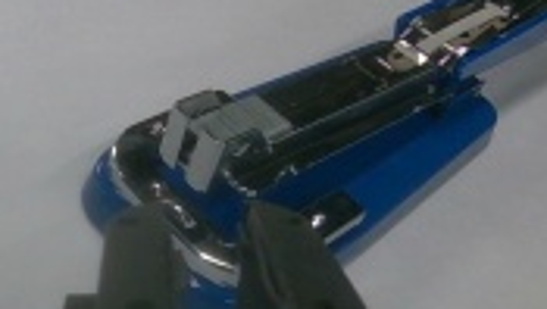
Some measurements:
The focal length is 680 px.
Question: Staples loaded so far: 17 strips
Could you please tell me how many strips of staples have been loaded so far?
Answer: 17 strips

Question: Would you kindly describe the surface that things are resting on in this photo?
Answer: Things are resting on a plain, pale grey or white surface.

Question: Could you tell me how far apart the stapler @ (x=348, y=132) and the surface at (x=420, y=263) really are?
Answer: Roughly 0.041 m in a straight line.

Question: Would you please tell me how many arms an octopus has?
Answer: An octopus has eight arms.

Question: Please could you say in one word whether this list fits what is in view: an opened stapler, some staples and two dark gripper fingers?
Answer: Yes

Question: depth from camera for the surface at (x=392, y=285)
Answer: Somewhere near 0.180 m.

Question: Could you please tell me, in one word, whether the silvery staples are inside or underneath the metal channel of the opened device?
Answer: Inside

Question: please estimate depth for the stapler @ (x=348, y=132)
Answer: Somewhere near 0.181 m.

Question: Compute the depth difference, the surface at (x=454, y=213) minus the surface at (x=311, y=148).
Answer: 0.039 m farther.

